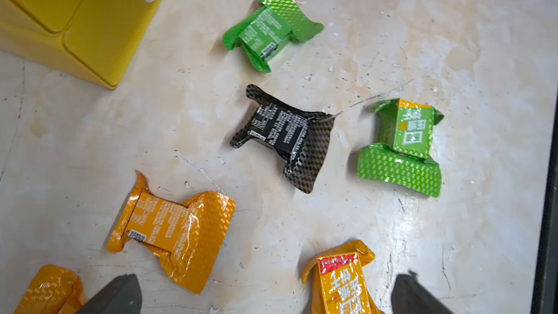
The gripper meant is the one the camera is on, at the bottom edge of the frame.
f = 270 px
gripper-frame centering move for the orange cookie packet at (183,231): Left 0.057 m, down 0.067 m.
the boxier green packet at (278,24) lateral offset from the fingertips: Right 0.019 m.
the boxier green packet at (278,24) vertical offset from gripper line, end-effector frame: Up 0.060 m.
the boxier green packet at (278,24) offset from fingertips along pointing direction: 0.206 m.
